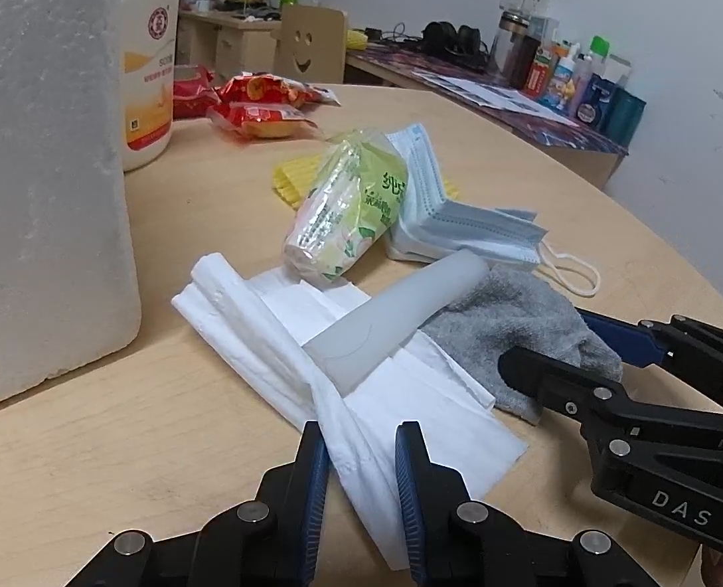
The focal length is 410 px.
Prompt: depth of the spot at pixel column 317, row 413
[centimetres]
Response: 11.9

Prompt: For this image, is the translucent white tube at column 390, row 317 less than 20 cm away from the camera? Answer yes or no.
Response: Yes.

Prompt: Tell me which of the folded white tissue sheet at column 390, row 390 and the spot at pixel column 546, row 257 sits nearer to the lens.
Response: folded white tissue sheet at column 390, row 390

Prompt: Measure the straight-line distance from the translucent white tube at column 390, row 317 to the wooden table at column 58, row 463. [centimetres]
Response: 13.2

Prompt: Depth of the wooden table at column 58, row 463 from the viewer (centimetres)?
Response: 9.7

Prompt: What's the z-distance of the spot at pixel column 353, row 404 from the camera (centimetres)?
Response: 13.3

